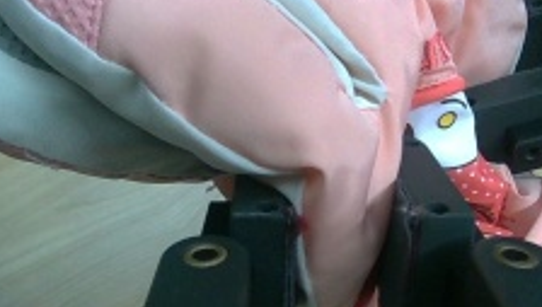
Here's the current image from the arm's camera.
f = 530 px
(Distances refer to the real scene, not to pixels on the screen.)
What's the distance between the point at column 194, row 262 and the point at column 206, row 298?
0.8 cm
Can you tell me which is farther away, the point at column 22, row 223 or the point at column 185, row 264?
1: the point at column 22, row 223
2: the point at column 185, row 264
1
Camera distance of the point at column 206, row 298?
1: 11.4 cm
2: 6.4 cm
2
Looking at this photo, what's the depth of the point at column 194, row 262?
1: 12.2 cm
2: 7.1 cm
2
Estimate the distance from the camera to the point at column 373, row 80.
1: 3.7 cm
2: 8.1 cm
2
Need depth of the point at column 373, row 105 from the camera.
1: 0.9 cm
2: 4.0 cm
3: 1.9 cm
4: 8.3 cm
4
